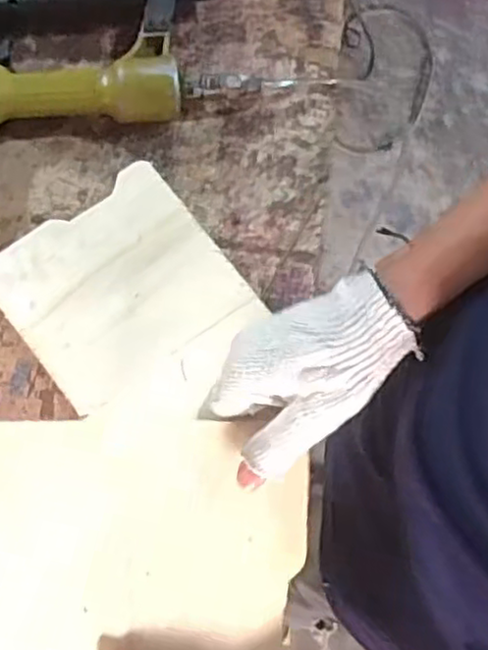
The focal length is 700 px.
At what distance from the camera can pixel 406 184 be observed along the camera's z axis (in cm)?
143.4

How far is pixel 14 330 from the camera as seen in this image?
0.591 meters

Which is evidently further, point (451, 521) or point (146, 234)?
point (146, 234)

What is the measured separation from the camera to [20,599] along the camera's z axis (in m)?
0.390

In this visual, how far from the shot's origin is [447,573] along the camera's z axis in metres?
0.372

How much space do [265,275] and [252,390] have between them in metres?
0.237

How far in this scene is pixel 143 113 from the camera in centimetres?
61.9

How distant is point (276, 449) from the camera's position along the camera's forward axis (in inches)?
15.81

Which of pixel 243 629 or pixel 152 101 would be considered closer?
pixel 243 629

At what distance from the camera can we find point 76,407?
0.573m

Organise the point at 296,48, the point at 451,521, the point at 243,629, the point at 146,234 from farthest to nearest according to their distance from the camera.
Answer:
the point at 296,48 > the point at 146,234 > the point at 243,629 > the point at 451,521

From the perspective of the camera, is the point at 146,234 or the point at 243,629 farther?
the point at 146,234

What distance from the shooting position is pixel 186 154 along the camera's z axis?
2.117 feet

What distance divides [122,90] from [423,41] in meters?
1.115

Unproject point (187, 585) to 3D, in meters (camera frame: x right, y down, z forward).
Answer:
(-0.035, 0.155, 0.413)

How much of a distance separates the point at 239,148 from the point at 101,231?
6.03 inches

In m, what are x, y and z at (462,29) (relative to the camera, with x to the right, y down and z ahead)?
(0.464, -0.636, 1.543)

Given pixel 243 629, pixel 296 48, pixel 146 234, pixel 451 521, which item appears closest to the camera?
pixel 451 521

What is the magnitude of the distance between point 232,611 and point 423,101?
131.1 centimetres

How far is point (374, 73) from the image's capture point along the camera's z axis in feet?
4.926

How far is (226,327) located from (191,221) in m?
0.101

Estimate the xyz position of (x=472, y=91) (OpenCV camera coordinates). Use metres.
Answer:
(0.475, -0.493, 1.516)

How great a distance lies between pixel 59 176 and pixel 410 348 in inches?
15.01
